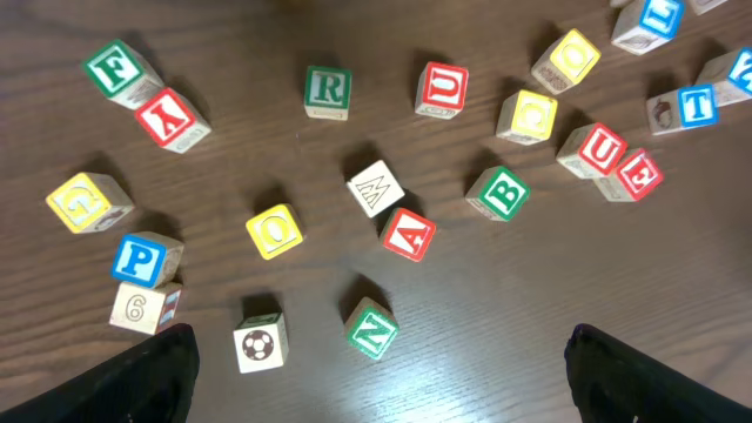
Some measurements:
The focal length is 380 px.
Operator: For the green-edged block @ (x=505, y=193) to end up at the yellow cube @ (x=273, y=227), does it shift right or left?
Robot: Left.
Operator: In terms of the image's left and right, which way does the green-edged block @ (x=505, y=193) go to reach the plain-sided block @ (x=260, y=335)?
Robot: Left.
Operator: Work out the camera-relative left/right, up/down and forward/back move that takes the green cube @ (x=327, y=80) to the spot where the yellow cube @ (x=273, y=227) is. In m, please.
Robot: 0.037 m left, then 0.100 m down, then 0.001 m back.
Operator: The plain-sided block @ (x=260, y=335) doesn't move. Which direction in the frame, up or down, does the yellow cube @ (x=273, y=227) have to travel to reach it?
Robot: Down.
